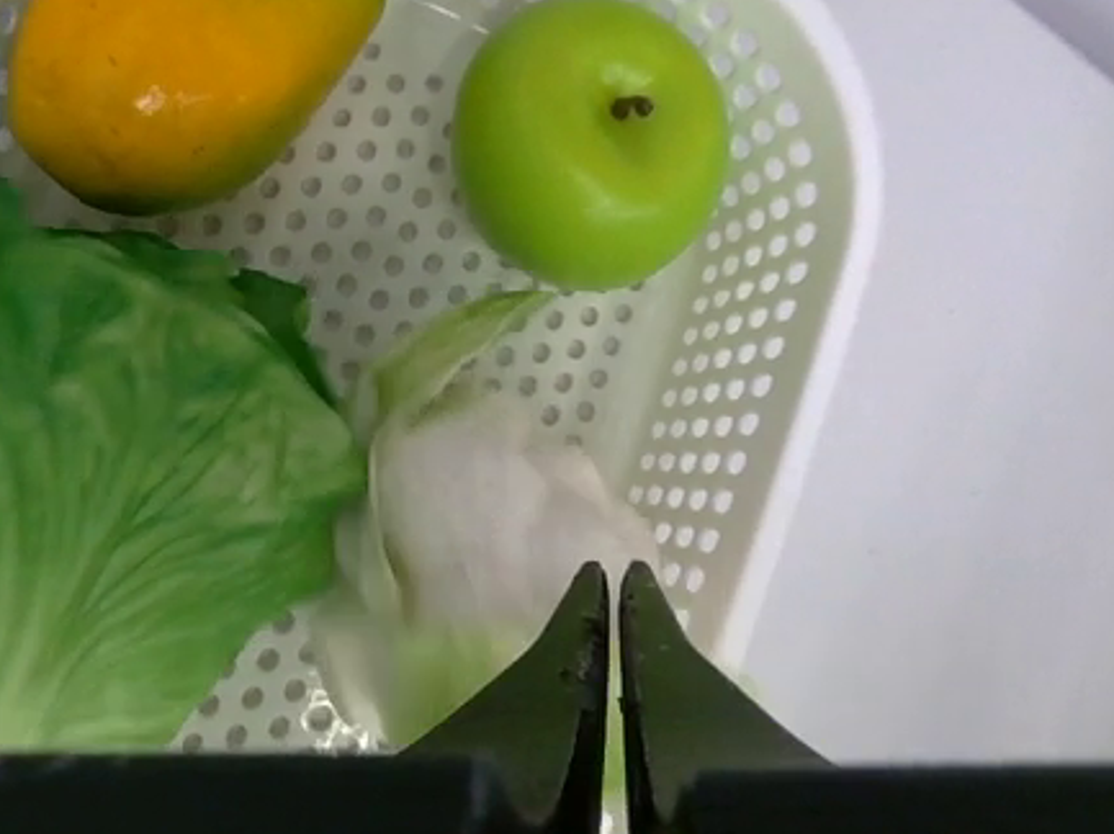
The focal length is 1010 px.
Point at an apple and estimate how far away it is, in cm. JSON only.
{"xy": [590, 106], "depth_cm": 27.8}
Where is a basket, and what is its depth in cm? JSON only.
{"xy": [693, 379], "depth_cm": 31.6}
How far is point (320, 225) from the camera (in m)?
0.309
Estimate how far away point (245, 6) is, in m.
0.249
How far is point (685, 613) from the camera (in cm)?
27.3
